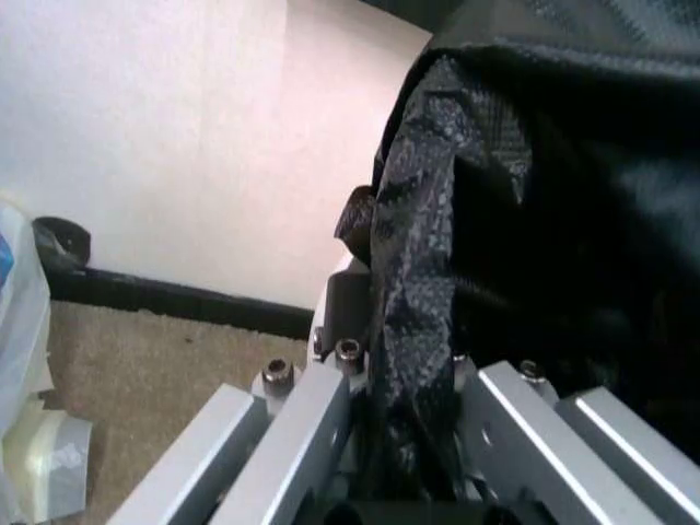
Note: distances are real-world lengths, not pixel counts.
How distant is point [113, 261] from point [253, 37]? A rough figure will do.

Roughly 0.32 metres

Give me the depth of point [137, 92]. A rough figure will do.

Roughly 0.39 metres

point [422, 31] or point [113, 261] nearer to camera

Point [422, 31]

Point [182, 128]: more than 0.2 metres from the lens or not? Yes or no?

Yes

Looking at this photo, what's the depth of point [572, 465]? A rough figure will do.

Roughly 0.06 metres

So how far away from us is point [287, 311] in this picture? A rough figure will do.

Roughly 0.58 metres

